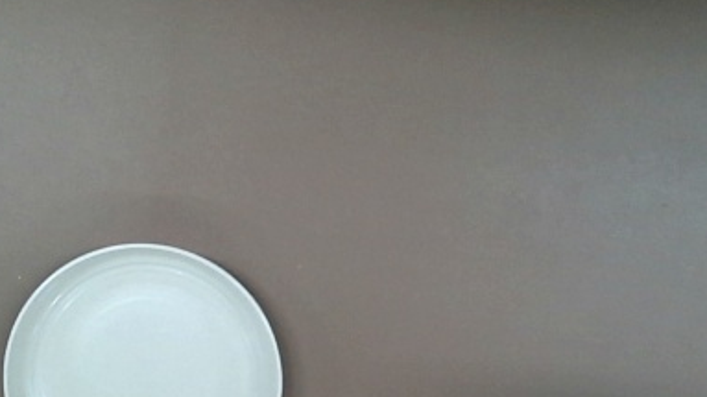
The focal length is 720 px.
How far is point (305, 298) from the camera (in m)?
0.530
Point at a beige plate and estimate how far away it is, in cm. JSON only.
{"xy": [143, 381], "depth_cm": 53.0}
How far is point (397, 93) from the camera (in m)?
0.516
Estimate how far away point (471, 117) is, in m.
0.518
